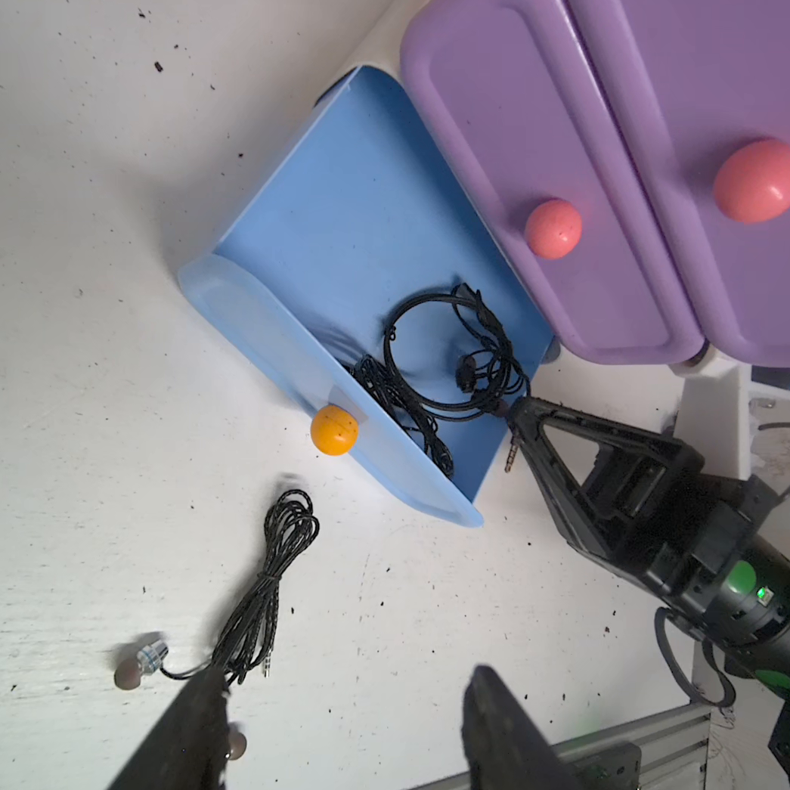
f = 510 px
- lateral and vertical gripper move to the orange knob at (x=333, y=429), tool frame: left by 0.007 meters, down by 0.027 meters
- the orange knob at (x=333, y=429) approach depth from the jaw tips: 0.140 meters
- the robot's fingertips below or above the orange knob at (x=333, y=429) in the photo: below
